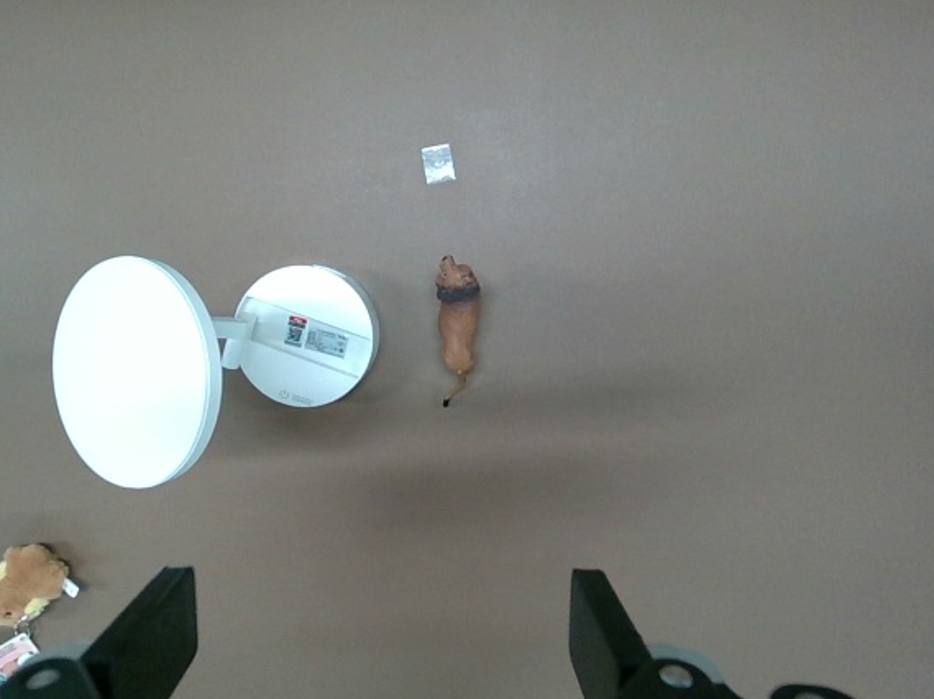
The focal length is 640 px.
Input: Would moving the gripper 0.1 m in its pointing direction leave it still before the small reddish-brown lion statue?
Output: Yes.
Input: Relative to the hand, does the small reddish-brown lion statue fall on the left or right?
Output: right
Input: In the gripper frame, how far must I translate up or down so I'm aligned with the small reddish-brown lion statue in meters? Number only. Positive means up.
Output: 0.074
